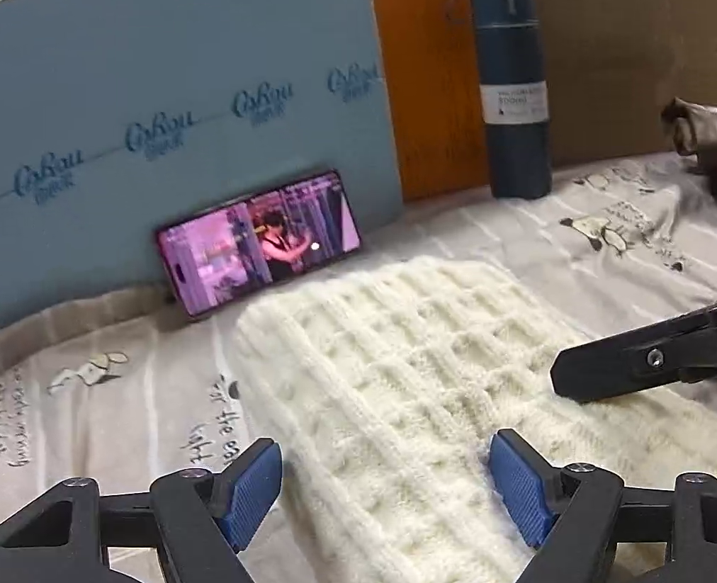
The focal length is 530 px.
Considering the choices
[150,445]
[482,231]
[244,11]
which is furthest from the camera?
[482,231]

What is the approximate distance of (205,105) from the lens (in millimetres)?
372

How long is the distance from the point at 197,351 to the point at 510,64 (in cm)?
37.2

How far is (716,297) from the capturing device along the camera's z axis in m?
0.264

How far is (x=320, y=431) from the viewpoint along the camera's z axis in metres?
0.142

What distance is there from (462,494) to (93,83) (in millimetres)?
352

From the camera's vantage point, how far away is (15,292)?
32.3 centimetres

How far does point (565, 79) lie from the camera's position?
1.810 feet

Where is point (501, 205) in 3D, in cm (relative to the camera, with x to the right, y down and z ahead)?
(13.3, -8.2, 48.1)

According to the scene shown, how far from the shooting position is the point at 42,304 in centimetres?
33.6

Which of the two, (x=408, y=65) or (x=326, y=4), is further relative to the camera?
(x=408, y=65)

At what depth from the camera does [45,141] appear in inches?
12.29

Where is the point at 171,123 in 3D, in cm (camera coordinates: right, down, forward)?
(-13.8, -12.4, 36.1)

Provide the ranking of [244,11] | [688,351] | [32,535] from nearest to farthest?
[32,535], [688,351], [244,11]

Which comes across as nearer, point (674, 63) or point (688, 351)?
point (688, 351)

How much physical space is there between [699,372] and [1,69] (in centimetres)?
41.5

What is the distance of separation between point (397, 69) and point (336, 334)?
392mm

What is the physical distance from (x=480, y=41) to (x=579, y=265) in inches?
10.10

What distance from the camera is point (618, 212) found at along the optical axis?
0.380 m

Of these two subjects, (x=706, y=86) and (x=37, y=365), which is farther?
(x=706, y=86)

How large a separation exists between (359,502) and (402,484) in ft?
0.037

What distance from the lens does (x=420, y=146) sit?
0.530 m

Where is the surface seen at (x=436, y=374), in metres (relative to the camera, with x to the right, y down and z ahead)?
(0.023, 0.024, 0.154)
